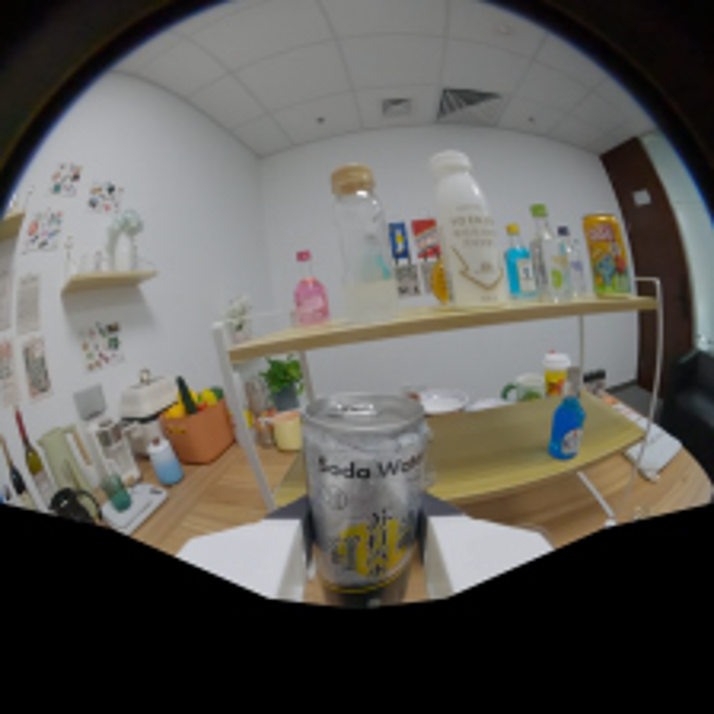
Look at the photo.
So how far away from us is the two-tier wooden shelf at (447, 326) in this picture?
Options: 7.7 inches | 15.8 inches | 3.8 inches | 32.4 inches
7.7 inches
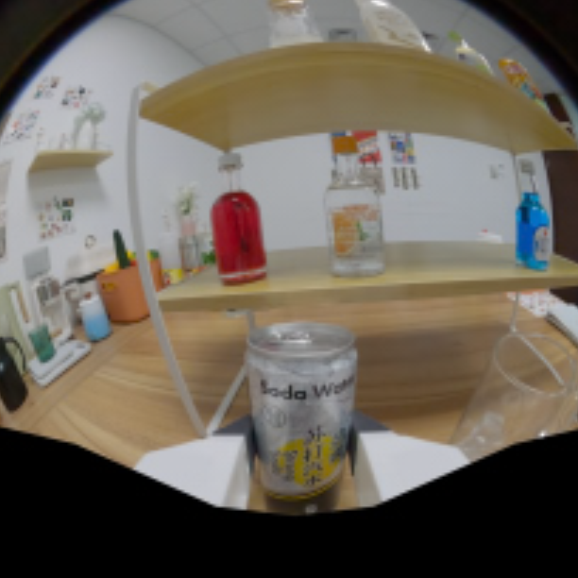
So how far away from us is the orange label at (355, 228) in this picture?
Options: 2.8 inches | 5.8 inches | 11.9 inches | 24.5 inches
5.8 inches
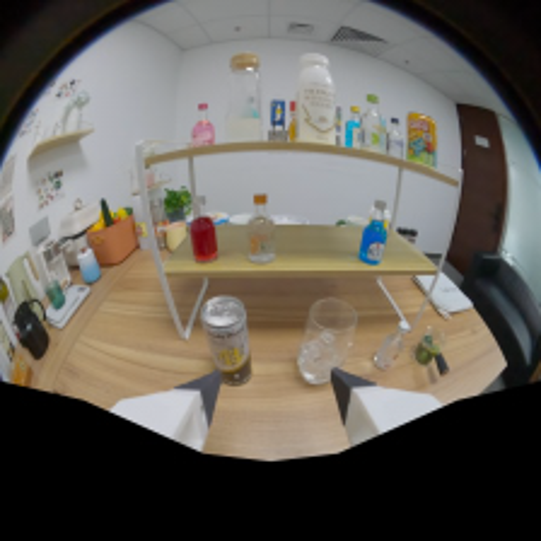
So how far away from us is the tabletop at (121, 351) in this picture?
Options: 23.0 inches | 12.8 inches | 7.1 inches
12.8 inches
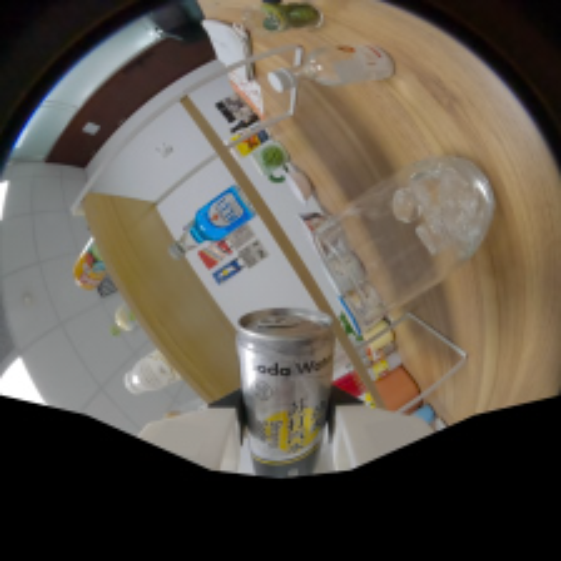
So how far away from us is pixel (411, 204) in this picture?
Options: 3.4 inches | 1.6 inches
3.4 inches
